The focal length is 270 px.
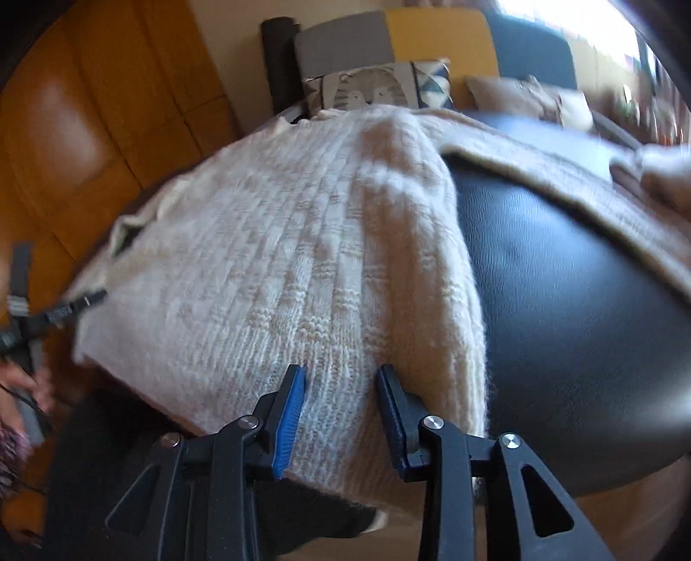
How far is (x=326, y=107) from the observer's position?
0.718 meters

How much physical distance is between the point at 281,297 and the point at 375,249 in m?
0.060

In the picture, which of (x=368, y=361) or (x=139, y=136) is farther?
(x=139, y=136)

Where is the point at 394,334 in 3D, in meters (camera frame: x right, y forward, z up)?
(0.025, 0.119, -0.015)

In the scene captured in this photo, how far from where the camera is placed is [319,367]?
0.385ft

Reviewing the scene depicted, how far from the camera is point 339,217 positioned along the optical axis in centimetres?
17.6

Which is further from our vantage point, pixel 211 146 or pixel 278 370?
pixel 211 146

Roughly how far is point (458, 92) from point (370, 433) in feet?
3.257

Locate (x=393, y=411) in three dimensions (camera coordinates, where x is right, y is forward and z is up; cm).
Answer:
(1.8, 8.5, -3.8)

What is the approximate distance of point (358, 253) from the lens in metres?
0.152

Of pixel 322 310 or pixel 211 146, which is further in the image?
pixel 211 146

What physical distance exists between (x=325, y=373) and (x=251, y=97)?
4.804ft

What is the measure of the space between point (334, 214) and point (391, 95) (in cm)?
77.2

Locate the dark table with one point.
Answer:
(583, 302)

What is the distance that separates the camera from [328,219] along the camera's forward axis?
6.96 inches

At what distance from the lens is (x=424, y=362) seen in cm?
10.3

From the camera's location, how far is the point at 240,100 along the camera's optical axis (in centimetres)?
102.2

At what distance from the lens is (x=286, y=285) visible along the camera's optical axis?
14.8cm
